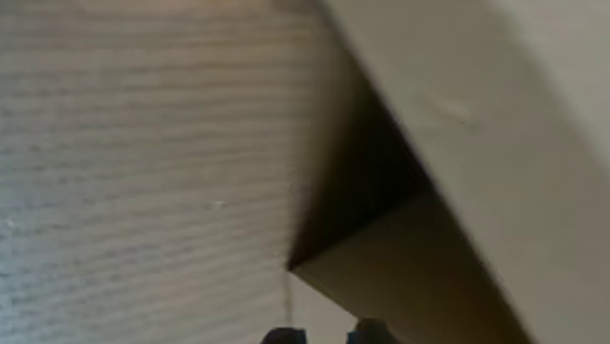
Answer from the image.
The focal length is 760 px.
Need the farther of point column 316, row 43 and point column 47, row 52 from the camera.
Point column 316, row 43
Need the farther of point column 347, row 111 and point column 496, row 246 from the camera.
Point column 347, row 111
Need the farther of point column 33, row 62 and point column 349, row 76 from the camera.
Point column 349, row 76
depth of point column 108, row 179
About 162 mm
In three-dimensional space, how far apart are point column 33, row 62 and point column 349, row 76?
About 89 mm
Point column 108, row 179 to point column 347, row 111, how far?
About 72 mm
